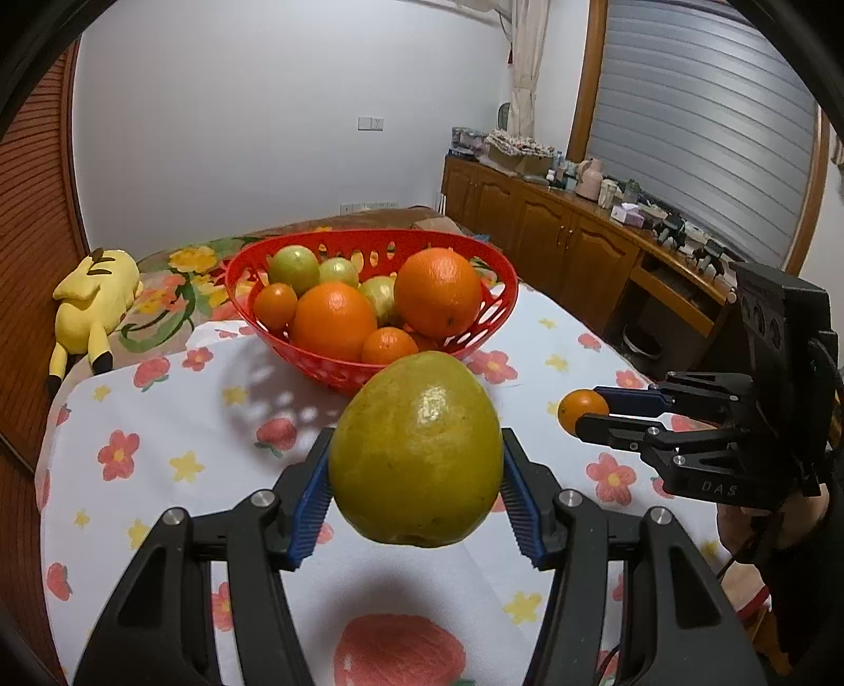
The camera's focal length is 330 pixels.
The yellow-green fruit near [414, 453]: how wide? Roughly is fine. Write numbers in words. Five centimetres.
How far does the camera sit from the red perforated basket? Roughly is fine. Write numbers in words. Thirty-six centimetres.
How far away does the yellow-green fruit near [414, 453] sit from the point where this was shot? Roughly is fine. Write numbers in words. Eight centimetres.
